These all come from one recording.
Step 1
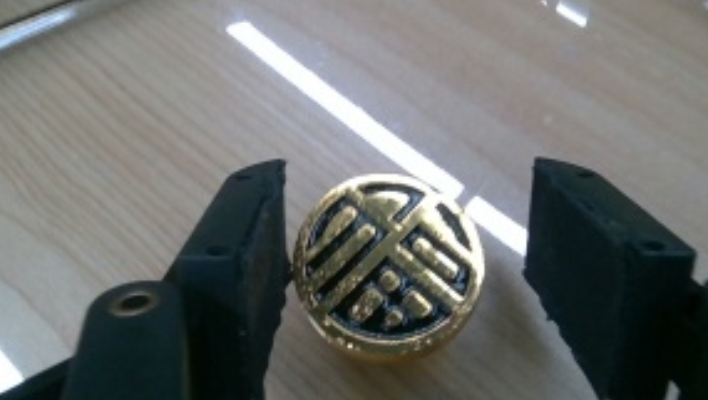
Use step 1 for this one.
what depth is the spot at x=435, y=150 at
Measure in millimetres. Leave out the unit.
135
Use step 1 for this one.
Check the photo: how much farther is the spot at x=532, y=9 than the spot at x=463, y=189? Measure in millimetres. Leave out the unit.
23
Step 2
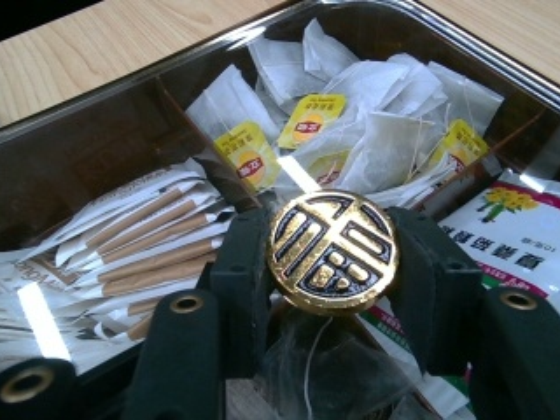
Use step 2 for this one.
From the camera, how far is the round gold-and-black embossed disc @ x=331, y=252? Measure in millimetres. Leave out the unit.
91
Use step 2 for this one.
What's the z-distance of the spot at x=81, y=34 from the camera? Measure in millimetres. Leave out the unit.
306
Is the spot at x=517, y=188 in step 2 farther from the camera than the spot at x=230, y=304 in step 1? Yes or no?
yes
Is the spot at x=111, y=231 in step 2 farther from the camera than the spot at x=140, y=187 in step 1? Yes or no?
yes
